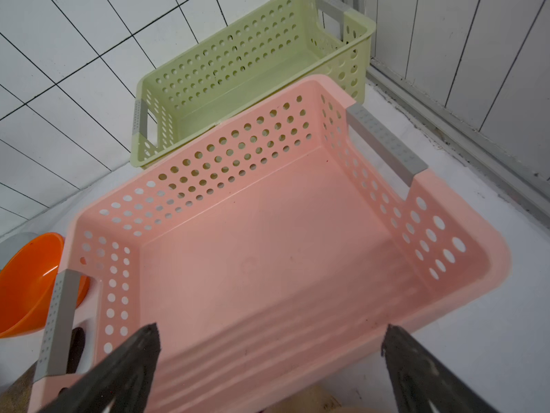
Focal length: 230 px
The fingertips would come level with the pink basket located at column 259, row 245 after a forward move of 139 mm.
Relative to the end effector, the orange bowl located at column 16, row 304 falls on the left.
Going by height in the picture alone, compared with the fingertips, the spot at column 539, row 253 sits higher.
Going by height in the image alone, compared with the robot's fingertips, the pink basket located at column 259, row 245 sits higher.
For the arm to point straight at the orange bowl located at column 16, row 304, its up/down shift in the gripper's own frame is 137 mm down.
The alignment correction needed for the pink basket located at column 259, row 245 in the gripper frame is 15 mm to the left and 56 mm down.
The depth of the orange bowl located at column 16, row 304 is 280 mm.
